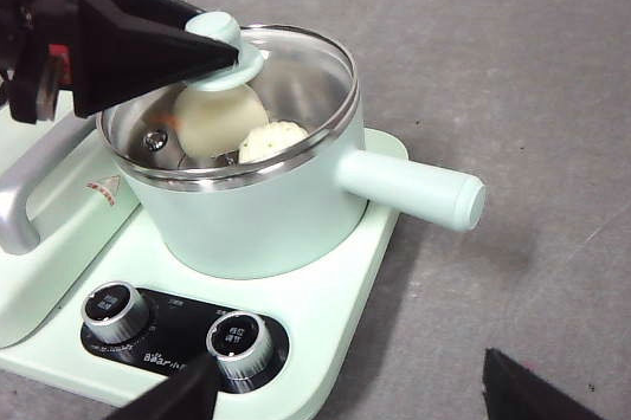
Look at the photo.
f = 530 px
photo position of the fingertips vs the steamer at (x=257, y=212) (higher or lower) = lower
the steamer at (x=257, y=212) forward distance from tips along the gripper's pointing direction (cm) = 18
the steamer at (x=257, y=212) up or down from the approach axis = down
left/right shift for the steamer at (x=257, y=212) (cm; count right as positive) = -5
